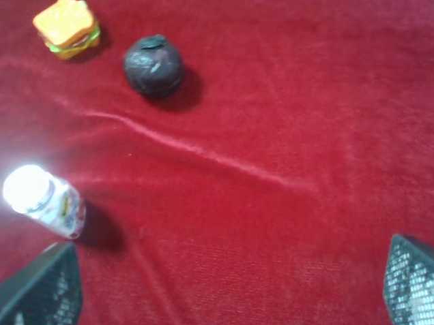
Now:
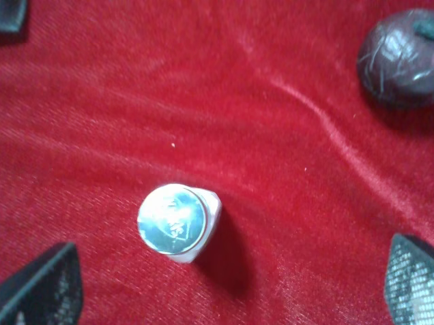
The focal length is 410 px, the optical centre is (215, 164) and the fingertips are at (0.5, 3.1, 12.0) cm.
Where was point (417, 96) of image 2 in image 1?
[161, 81]
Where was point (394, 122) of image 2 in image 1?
[170, 107]
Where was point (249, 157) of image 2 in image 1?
[91, 162]
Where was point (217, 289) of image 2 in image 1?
[101, 251]
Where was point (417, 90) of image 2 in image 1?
[158, 77]
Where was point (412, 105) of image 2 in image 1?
[166, 89]
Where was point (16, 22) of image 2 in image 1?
out of view
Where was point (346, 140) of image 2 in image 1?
[147, 127]
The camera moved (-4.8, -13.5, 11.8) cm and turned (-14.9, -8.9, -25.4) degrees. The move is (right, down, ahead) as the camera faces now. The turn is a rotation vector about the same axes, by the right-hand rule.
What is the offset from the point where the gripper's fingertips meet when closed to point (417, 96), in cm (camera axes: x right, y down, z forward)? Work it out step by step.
In image 1: (161, 81)
Lens distortion: small
With the camera's turn undone = (161, 81) rotated by (14.9, 8.9, 25.4) degrees = (291, -38)
Disparity in y = -38 - 96 = -134 px
Pixels from centre = -38 - 164 = -202 px
Depth = (focal length * move down - pixels from centre * move ahead) / disparity = (410 * (-13.5) - (-202) * 11.8) / (-134) = (-5535 - (-2383.6)) / (-134) = -3151.4 / (-134) = 23.5 cm
Right of the camera ~ 11.4 cm
Down from the camera ~ -3.9 cm
Offset = (right, down, depth) - fingertips = (11.4, -3.9, 23.5) - (0.5, 3.1, 12.0) = (10.9, -7.0, 11.5) cm
Between the fingers? no
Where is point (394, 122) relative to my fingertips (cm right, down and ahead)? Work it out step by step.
In image 1: (170, 107)
Lens distortion: small
With the camera's turn undone = (170, 107) rotated by (14.9, 8.9, 25.4) degrees = (287, -6)
Disparity in y = -6 - 122 = -128 px
Pixels from centre = -6 - 164 = -170 px
Depth = (focal length * move down - pixels from centre * move ahead) / disparity = (410 * (-13.5) - (-170) * 11.8) / (-128) = (-5535 - (-2006)) / (-128) = -3529 / (-128) = 27.6 cm
Right of the camera ~ 11.8 cm
Down from the camera ~ -2.8 cm
Offset = (right, down, depth) - fingertips = (11.8, -2.8, 27.6) - (0.5, 3.1, 12.0) = (11.3, -5.9, 15.6) cm
Between the fingers? no
